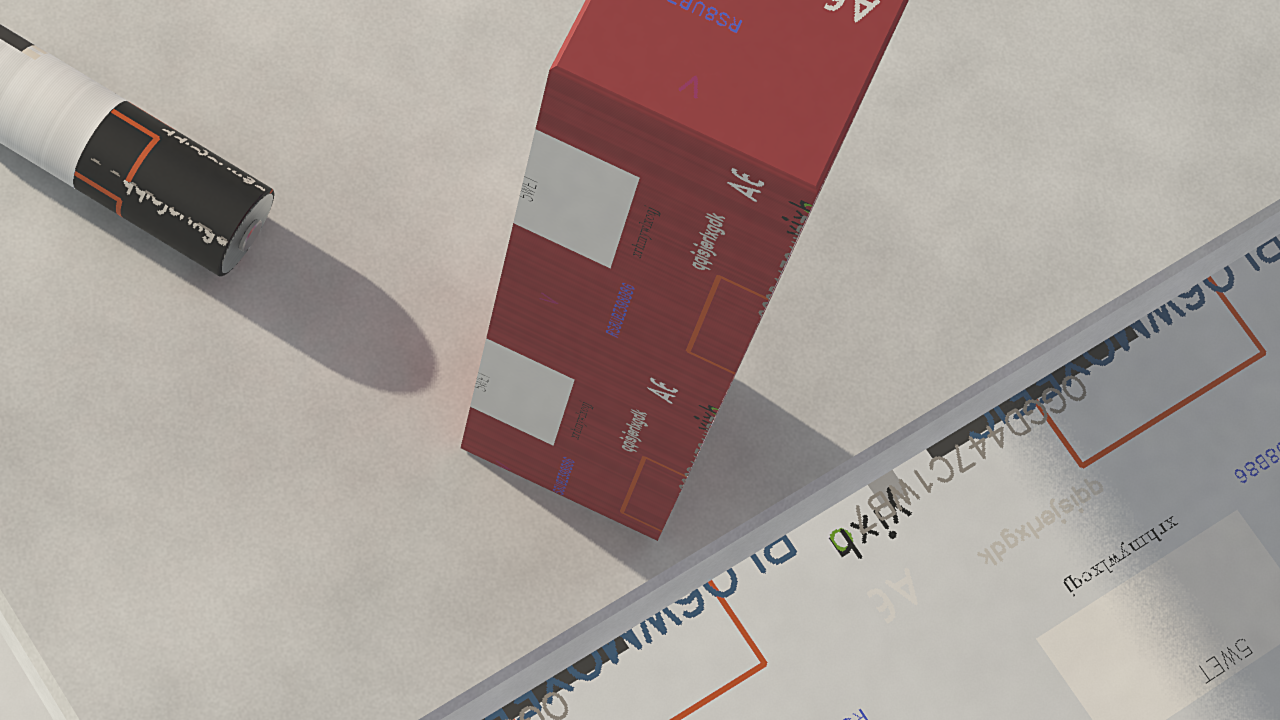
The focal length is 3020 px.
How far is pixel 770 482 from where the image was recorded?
0.625 meters

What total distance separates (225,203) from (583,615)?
0.110 meters

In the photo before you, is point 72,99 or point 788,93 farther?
point 72,99

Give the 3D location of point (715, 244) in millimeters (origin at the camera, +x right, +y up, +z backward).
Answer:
(12, 18, -484)

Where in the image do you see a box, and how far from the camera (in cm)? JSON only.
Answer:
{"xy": [659, 233], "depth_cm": 48.9}

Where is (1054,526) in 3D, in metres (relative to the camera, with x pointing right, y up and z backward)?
(0.190, -0.076, -1.388)

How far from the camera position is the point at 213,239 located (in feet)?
1.996

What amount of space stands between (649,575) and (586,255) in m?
0.123

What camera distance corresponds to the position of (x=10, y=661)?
130.2 centimetres

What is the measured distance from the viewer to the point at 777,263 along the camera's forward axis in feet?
1.575

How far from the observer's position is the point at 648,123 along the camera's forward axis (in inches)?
17.99

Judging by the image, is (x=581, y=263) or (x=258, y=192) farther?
(x=258, y=192)

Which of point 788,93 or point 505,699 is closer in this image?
point 788,93

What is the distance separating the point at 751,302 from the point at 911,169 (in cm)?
16.6

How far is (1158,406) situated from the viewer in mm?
1416

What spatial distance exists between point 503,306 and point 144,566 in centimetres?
10.7

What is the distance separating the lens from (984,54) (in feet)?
2.189

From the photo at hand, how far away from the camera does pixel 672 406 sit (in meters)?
0.550
